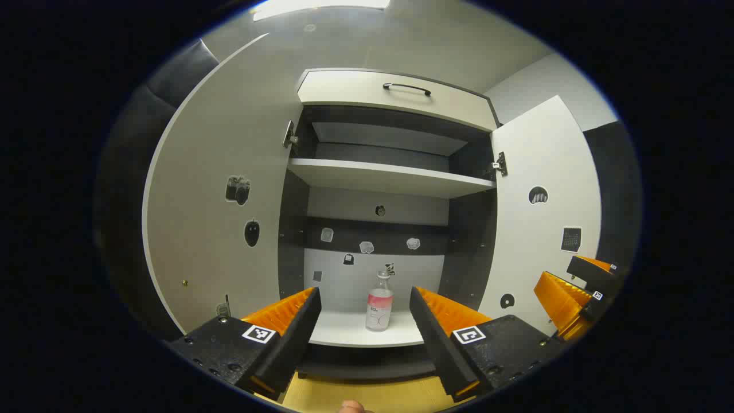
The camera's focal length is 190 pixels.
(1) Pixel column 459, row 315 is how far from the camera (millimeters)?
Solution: 89
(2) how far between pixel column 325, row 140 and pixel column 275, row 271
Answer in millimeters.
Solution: 475
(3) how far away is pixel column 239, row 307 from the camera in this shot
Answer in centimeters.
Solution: 16.1
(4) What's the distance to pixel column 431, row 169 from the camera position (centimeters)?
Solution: 59.9
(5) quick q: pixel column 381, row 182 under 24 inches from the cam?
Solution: Yep.
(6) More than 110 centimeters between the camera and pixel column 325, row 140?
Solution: Nope.
